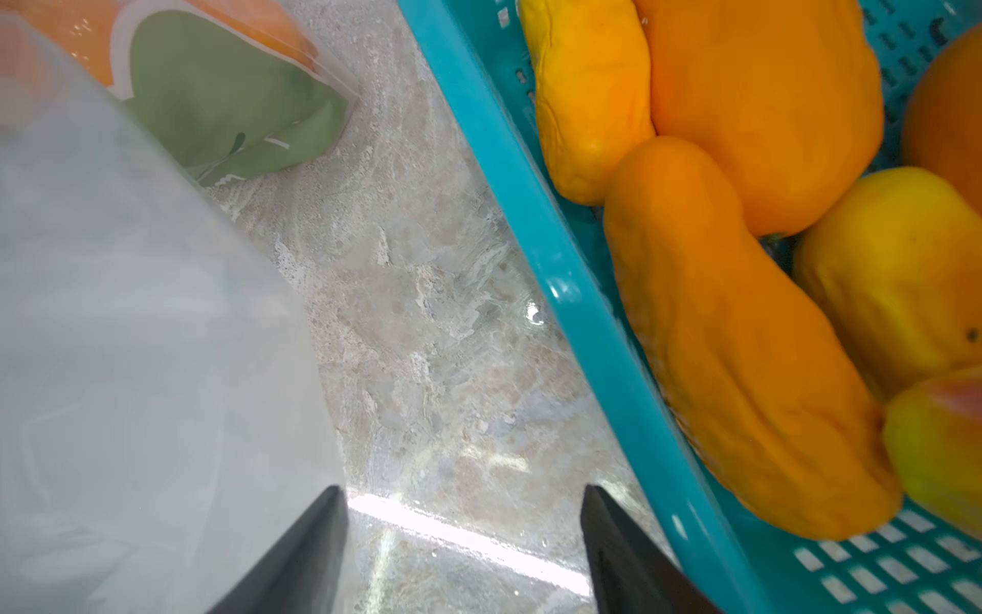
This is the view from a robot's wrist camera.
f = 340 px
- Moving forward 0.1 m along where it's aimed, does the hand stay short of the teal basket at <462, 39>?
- Nope.
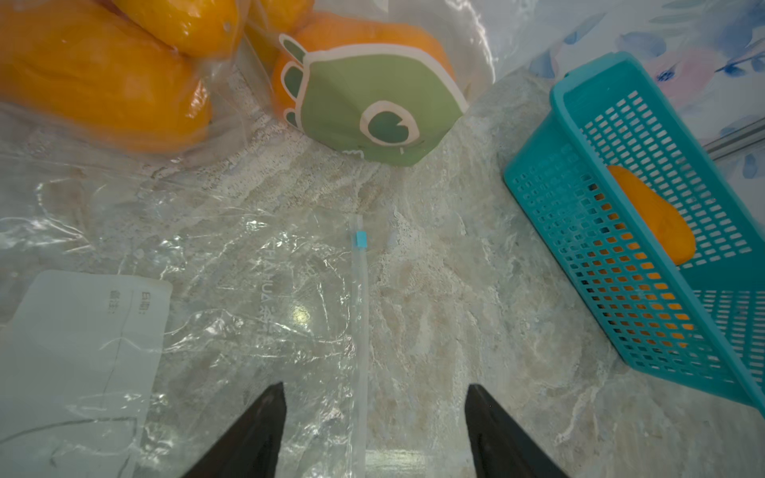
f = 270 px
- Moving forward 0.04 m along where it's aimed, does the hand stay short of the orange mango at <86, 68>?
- Yep.
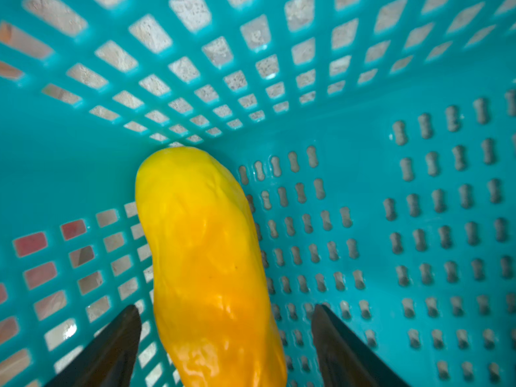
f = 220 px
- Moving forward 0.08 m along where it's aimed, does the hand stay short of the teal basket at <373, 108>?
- Nope.
